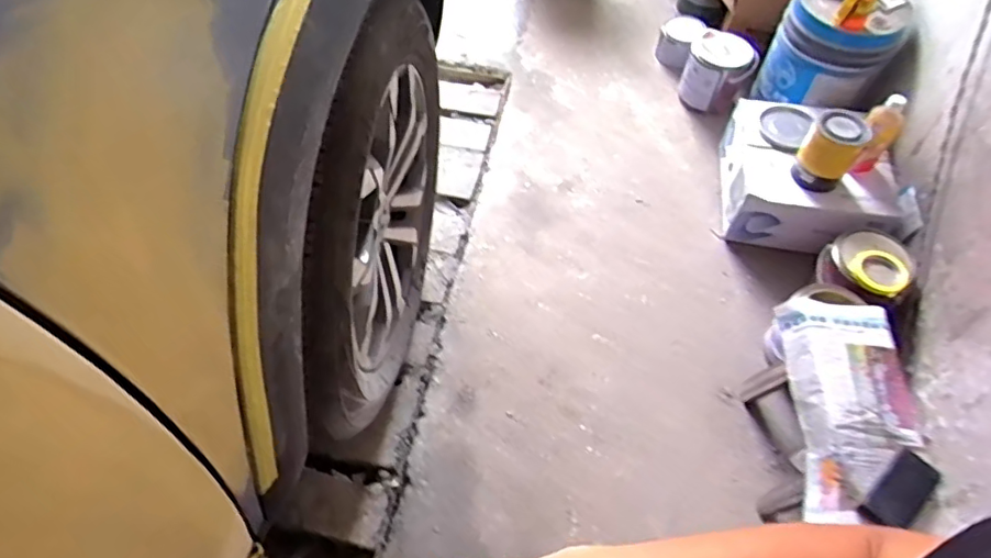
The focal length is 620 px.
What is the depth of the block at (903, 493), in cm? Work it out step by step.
Edge pixels: (919, 455), (869, 522)
Physical size ≈ 12.3 cm
Size in the image = sqrt((919 - 869)^2 + (522 - 455)^2) = 84 px
Depth = focal length * physical size / size in the image = 620 * 12.3 / 84 = 90.8 cm
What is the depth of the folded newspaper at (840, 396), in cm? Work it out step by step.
Edge pixels: (828, 303), (862, 523)
Physical size ≈ 36.8 cm
Size in the image = sqrt((862 - 828)^2 + (523 - 303)^2) = 223 px
Depth = focal length * physical size / size in the image = 620 * 36.8 / 223 = 102.3 cm
